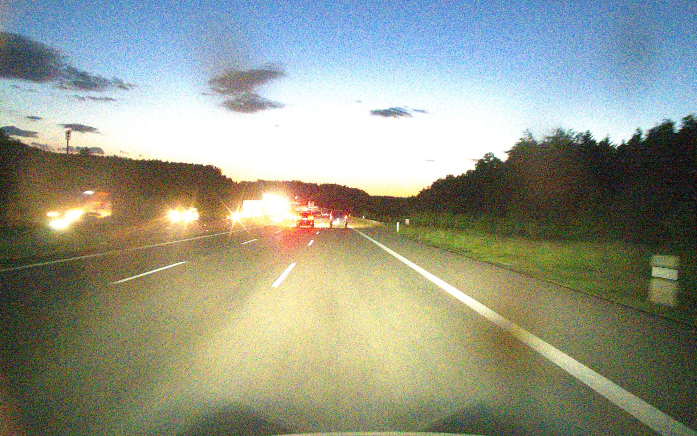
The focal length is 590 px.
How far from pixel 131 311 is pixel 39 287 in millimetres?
4041

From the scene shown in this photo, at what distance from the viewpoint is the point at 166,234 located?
34992mm

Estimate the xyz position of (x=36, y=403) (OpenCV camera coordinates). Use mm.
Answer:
(-2579, 1462, 4764)

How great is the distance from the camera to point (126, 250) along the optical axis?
24110 millimetres

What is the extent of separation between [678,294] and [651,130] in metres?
58.9

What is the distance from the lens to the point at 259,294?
11.8 meters

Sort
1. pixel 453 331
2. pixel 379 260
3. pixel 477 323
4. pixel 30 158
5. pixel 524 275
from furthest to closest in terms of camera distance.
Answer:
pixel 30 158 > pixel 379 260 > pixel 524 275 > pixel 477 323 > pixel 453 331

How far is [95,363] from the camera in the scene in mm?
6084

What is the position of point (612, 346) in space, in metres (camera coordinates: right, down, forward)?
(3.22, 1.57, 7.32)

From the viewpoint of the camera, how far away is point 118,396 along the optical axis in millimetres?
4973

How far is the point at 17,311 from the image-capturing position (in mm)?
9157

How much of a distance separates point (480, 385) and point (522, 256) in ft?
58.8

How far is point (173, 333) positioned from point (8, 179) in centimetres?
6412

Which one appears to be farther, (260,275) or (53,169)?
(53,169)

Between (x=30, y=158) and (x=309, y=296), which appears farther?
(x=30, y=158)

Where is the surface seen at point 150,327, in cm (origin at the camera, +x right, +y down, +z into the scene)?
(-276, 146, 795)

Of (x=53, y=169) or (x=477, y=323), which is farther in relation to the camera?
(x=53, y=169)

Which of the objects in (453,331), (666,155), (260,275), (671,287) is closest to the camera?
(453,331)

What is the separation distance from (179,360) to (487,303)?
6.42m

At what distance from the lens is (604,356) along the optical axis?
269 inches

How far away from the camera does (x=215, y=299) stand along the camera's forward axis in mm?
10842

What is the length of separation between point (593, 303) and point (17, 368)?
375 inches

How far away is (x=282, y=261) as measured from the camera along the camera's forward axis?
20.1 meters
